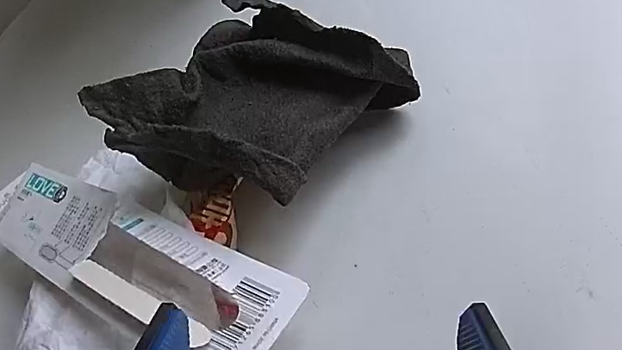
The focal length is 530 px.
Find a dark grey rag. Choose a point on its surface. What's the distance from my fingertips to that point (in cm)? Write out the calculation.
Where the fingertips would meet: at (326, 338), depth ≈ 12.9 cm
Dark grey rag: at (264, 94), depth ≈ 22.9 cm
Ahead = object depth - fingertip depth = 22.9 - 12.9 = 10.0 cm
Right of the fingertips ≈ -2.6 cm
Down from the fingertips ≈ -8.0 cm
Total distance = √(ahead² + right² + down²) = √(10.0² + (-2.6)² + (-8.0)²) = 13.1 cm
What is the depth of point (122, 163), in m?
0.29
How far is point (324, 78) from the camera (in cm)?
22.9
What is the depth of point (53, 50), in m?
0.46
